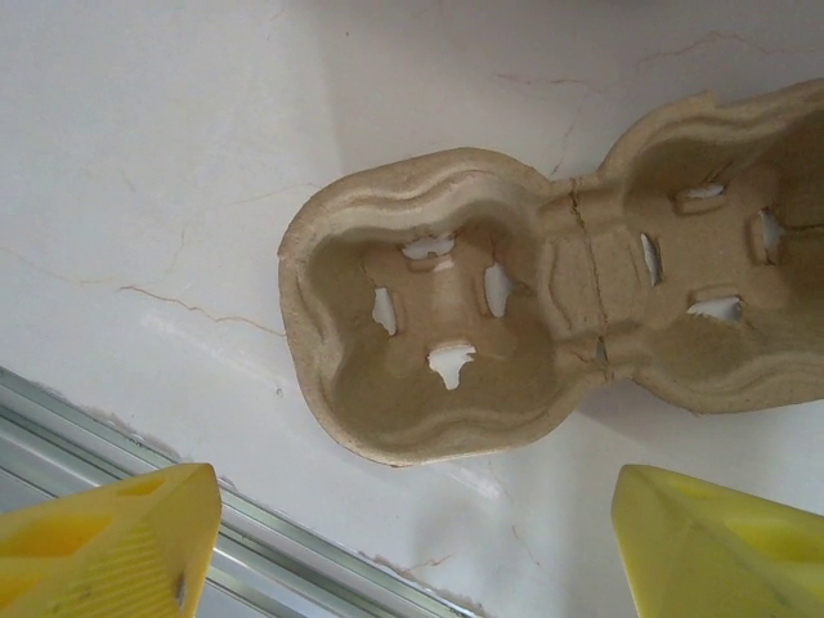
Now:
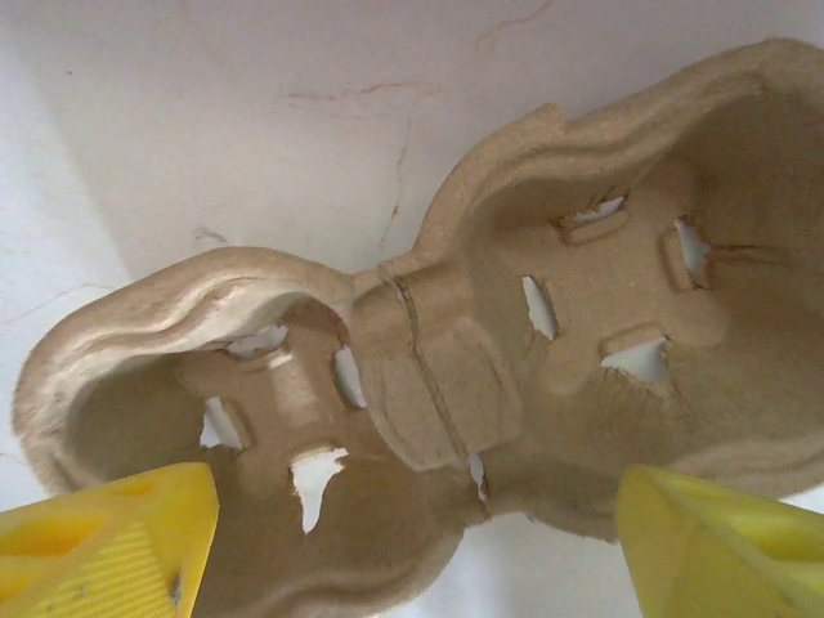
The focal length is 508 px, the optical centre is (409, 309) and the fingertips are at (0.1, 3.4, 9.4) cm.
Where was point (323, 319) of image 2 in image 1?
[485, 240]
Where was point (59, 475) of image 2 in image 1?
[298, 294]
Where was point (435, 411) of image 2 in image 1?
[591, 285]
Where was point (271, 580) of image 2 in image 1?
[424, 413]
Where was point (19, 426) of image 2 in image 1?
[286, 249]
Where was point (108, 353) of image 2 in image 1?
[359, 212]
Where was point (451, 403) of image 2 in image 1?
[603, 282]
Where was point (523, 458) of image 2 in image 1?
[637, 345]
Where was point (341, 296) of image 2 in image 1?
[544, 192]
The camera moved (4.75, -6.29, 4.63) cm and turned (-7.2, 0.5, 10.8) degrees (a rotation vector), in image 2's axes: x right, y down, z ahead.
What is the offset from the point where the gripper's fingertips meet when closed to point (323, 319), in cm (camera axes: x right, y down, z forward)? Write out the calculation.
Match in image 1: (485, 240)
Lens distortion: small
With the camera's turn undone = (485, 240) rotated by (7.2, -0.5, -10.8) degrees = (462, 161)
Parallax in y = 161 - 319 = -158 px
Pixels from centre = 161 - 309 = -148 px
Depth = (focal length * move down - pixels from centre * move ahead) / parallax = (508 * (-6.29) - (-148) * 4.63) / (-158) = (-3195.32 - (-685.24)) / (-158) = -2510.08 / (-158) = 15.9 cm
Right of the camera = (x - centre x) * depth / focal length = (323 - 409) * 15.9 / 508 = -2.7 cm
Down from the camera = (y - centre y) * depth / focal length = (319 - 309) * 15.9 / 508 = 0.3 cm
Offset = (right, down, depth) - fingertips = (-2.7, 0.3, 15.9) - (0.1, 3.4, 9.4) = (-2.8, -3.1, 6.5) cm
If I closed now, would that point be between the fingertips? no
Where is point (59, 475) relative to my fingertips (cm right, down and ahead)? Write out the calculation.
Match in image 1: (298, 294)
Lens distortion: small
With the camera's turn undone = (298, 294) rotated by (7.2, -0.5, -10.8) degrees = (285, 252)
Parallax in x = 285 - 59 = 226 px
Pixels from centre = 285 - 409 = -124 px
Depth = (focal length * move right - pixels from centre * move ahead) / parallax = (508 * 4.75 - (-124) * 4.63) / 226 = (2413 - (-574.12)) / 226 = 2987.12 / 226 = 13.2 cm
Right of the camera = (x - centre x) * depth / focal length = (59 - 409) * 13.2 / 508 = -9.1 cm
Down from the camera = (y - centre y) * depth / focal length = (475 - 309) * 13.2 / 508 = 4.3 cm
Offset = (right, down, depth) - fingertips = (-9.1, 4.3, 13.2) - (0.1, 3.4, 9.4) = (-9.2, 0.9, 3.8) cm
If I closed now, would that point be between the fingertips? no
